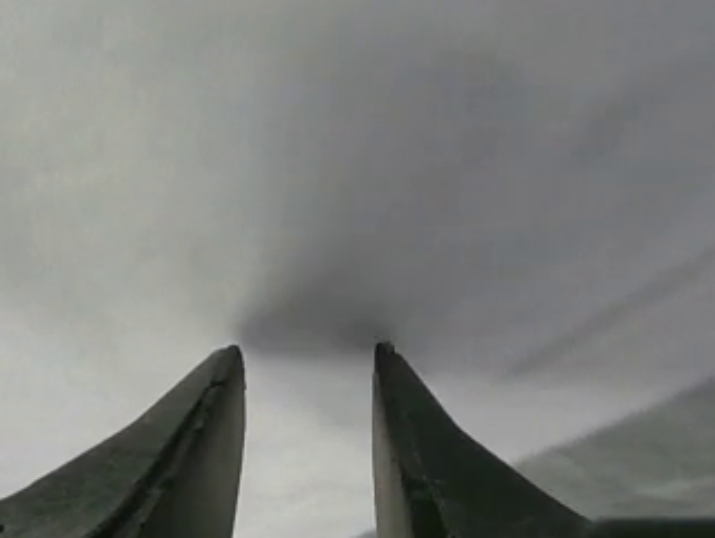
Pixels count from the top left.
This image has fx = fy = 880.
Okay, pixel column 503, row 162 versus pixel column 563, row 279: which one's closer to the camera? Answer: Pixel column 503, row 162
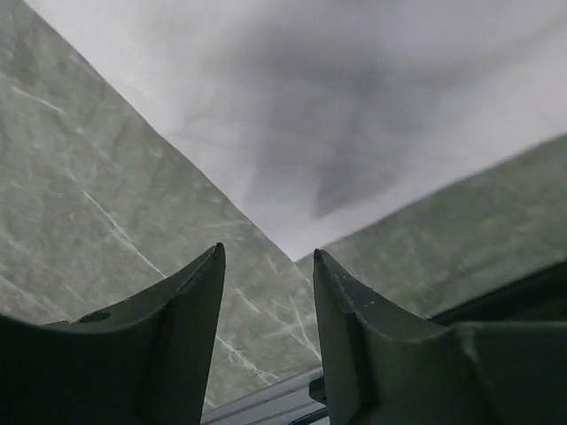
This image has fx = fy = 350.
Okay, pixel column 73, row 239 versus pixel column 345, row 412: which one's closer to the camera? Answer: Pixel column 345, row 412
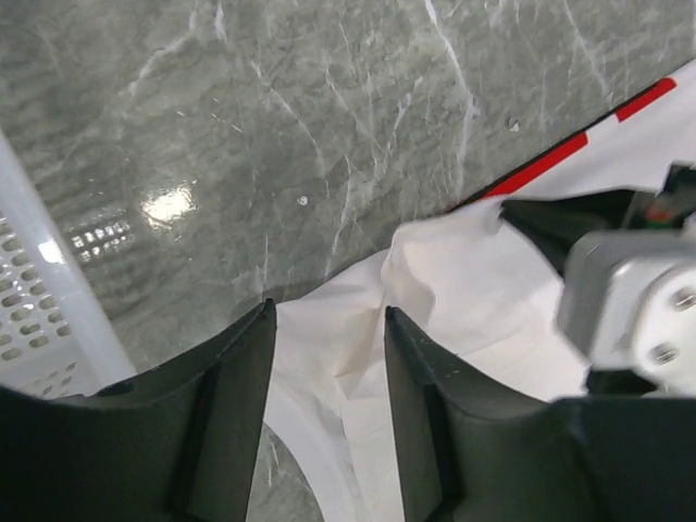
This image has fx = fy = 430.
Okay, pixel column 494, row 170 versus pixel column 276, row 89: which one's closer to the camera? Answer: Pixel column 276, row 89
